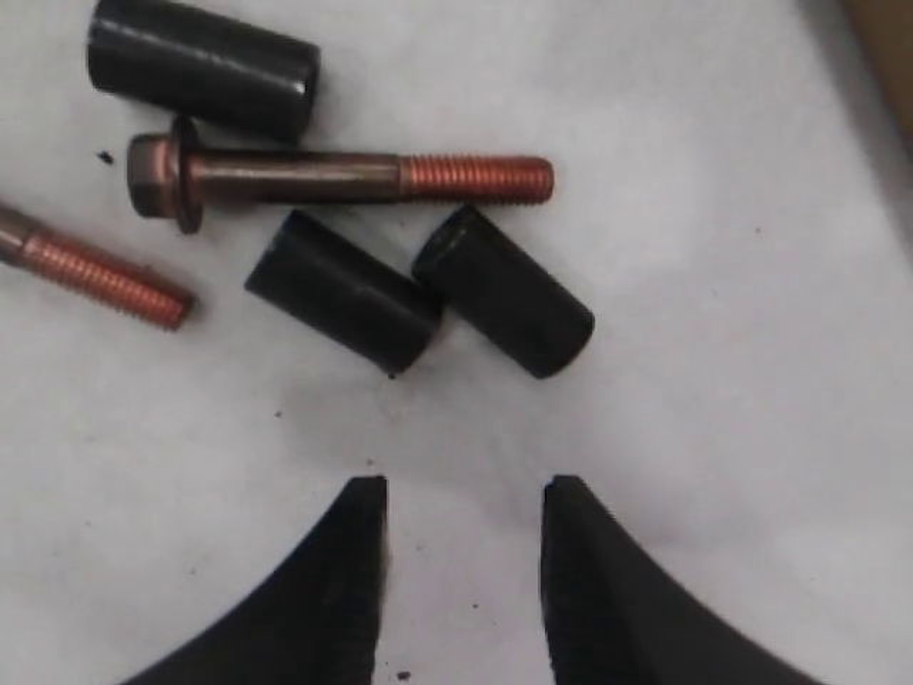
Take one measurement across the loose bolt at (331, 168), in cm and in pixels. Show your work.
Actual size ≈ 6.5 cm
Opposite edges: (129, 186), (493, 155)
Size in pixels = √((493 - 129)² + (186 - 155)²) = 365 px
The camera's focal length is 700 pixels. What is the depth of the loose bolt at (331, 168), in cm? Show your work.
Depth = focal length × actual size / size in pixels = 700 × 6.5 / 365 = 12.5 cm
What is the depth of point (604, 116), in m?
0.14
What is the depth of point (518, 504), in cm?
17.0
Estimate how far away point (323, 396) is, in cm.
15.4
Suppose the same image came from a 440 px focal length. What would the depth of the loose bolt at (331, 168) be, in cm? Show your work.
Depth = focal length × actual size / size in pixels = 440 × 6.5 / 365 = 7.8 cm
